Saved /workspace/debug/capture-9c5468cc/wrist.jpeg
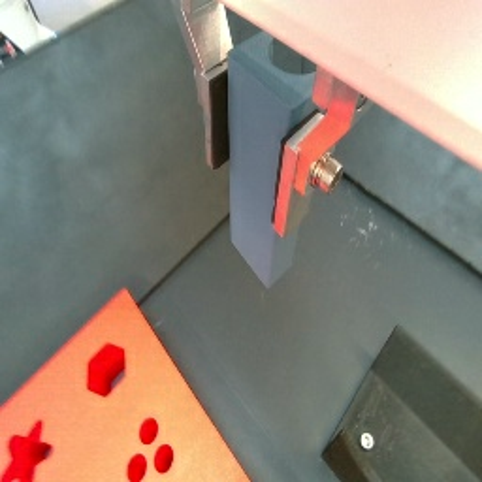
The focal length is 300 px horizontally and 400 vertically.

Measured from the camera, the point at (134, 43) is 31.2 centimetres away.
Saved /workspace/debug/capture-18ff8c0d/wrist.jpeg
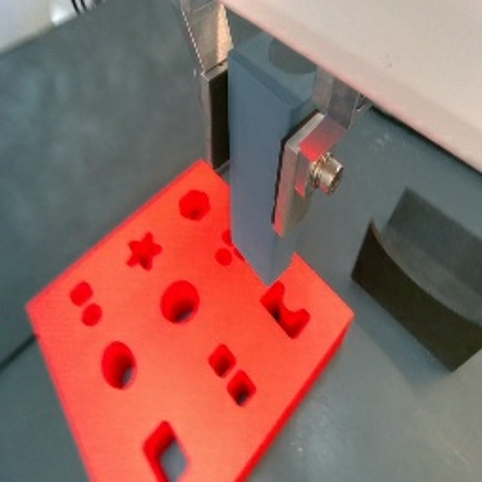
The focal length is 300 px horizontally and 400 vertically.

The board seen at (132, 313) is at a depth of 28.5 centimetres.
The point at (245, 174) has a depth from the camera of 15.5 centimetres.
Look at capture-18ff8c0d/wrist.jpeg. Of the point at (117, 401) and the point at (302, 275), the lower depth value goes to the point at (117, 401).
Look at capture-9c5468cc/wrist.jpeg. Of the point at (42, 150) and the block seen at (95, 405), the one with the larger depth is the point at (42, 150).
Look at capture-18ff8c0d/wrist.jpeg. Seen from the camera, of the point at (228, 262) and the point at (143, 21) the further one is the point at (143, 21).
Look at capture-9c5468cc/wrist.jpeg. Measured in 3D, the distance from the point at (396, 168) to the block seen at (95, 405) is 37.0 centimetres.
